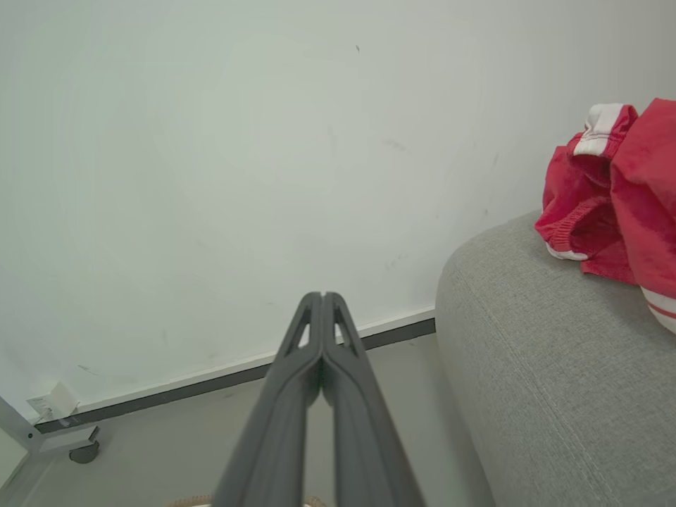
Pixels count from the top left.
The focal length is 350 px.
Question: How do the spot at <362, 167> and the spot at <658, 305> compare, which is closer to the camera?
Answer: The spot at <658, 305>

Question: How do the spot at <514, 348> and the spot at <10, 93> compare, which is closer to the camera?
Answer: The spot at <514, 348>

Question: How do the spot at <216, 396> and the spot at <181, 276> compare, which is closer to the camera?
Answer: The spot at <181, 276>

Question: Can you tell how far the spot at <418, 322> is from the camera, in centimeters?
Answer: Approximately 78.5cm

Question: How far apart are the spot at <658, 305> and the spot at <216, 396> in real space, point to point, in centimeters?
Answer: Approximately 88.8cm

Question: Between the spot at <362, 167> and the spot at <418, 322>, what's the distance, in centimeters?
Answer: Approximately 37.4cm

